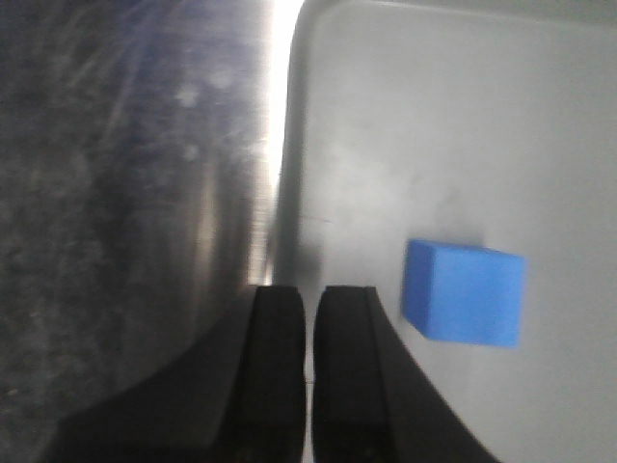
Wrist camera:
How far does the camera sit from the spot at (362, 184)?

In this image, the depth of the spot at (362, 184) is roughly 205 mm.

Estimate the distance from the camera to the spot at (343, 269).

The picture puts the spot at (343, 269) at a depth of 205 mm.

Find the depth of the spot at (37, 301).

The picture puts the spot at (37, 301) at a depth of 205 mm.

